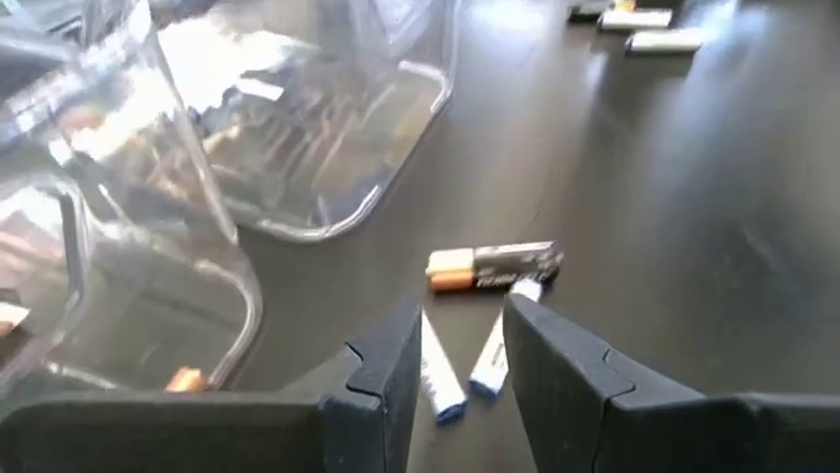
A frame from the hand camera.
Input: If y coordinates were measured upward from the bottom edge of the photo, which of the white Kirkland battery near (488, 375) or the black-and-copper battery near (488, 267) would have the smaller y?
Output: The white Kirkland battery.
Input: A scanner reads this picture one horizontal line at a time, beginning with the top line. Which of the white Kirkland battery near (488, 375) or the black-and-copper battery near (488, 267) does it reach first?
Output: The black-and-copper battery.
